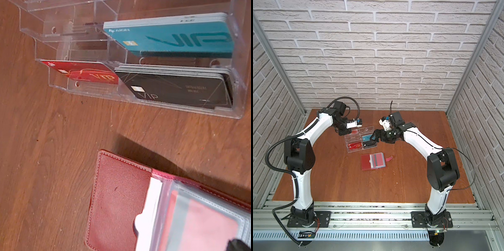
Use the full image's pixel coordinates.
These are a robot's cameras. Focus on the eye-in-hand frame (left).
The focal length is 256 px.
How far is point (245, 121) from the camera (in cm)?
20.1
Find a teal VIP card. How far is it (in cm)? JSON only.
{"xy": [172, 39], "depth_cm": 18.1}
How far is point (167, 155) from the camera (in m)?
0.240
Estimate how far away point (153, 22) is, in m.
0.167
